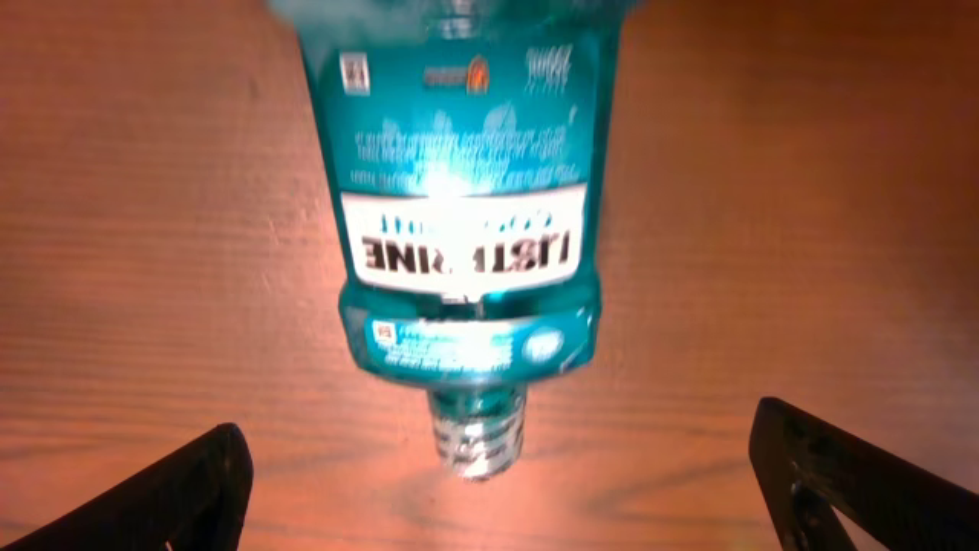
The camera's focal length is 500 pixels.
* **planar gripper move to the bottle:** 0 centimeters left, then 6 centimeters up
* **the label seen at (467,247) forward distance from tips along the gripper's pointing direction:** 3 centimeters
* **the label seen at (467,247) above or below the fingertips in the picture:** above
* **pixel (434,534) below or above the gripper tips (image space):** below
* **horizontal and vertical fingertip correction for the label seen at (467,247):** 0 centimeters left, then 3 centimeters up
